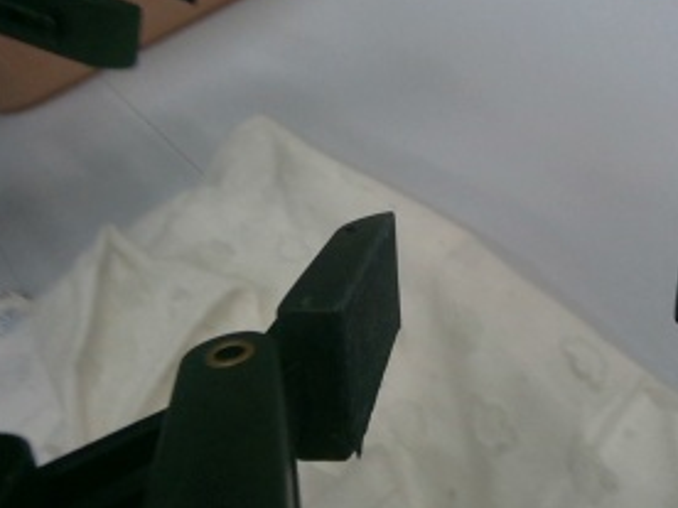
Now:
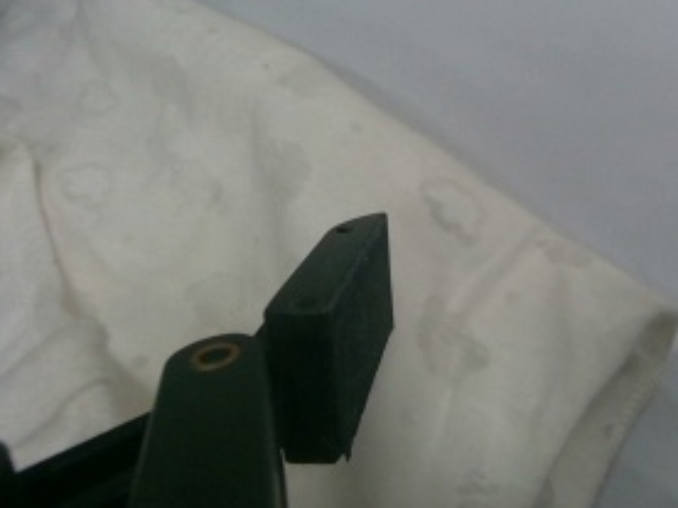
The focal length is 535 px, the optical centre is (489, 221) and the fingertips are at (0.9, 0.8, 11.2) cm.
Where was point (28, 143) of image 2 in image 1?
[254, 287]
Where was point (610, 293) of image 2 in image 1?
out of view
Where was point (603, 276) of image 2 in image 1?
out of view
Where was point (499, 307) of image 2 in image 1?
[621, 442]
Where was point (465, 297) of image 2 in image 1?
[599, 437]
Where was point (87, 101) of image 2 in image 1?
[285, 250]
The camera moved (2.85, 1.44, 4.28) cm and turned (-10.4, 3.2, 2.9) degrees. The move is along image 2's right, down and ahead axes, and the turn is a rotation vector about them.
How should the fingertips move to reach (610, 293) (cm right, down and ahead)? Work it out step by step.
In image 1: out of view, so can't triangulate
Depth ≈ 9.8 cm
Right of the camera = (x - centre x) · depth / focal length = (610 - 489) · 9.8 / 535 = 2.2 cm
Down from the camera = (y - centre y) · depth / focal length = (293 - 221) · 9.8 / 535 = 1.3 cm
From the fingertips = (right, down, depth) - fingertips = (2.2, 1.3, 9.8) - (0.9, 0.8, 11.2) = (1.3, 0.5, -1.4) cm
Between the fingers? yes
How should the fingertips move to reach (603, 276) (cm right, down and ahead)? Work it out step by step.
In image 1: out of view, so can't triangulate
Depth ≈ 10.1 cm
Right of the camera = (x - centre x) · depth / focal length = (603 - 489) · 10.1 / 535 = 2.2 cm
Down from the camera = (y - centre y) · depth / focal length = (276 - 221) · 10.1 / 535 = 1.0 cm
From the fingertips = (right, down, depth) - fingertips = (2.2, 1.0, 10.1) - (0.9, 0.8, 11.2) = (1.3, 0.2, -1.1) cm
Between the fingers? yes
